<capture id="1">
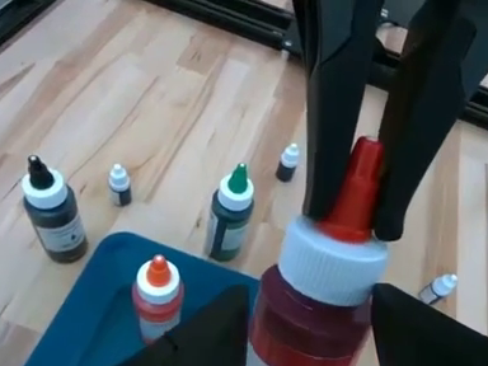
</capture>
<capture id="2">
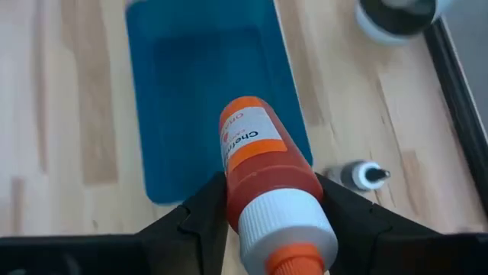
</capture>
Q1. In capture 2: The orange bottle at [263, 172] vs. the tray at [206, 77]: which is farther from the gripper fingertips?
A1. The tray.

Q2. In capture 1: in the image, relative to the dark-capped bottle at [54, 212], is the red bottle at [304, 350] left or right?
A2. Right.

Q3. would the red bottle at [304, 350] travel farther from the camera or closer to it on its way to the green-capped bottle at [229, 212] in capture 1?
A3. Farther.

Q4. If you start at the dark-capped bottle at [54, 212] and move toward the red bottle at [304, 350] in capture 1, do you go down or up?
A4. Down.

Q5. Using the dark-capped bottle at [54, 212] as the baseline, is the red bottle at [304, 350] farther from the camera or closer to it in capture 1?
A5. Closer.

